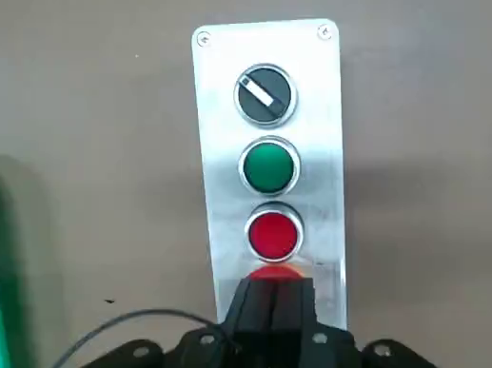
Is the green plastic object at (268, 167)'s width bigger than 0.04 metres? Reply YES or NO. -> NO
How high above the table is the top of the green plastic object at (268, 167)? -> around 0.076 metres
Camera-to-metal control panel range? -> around 0.165 metres
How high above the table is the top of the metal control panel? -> around 0.080 metres
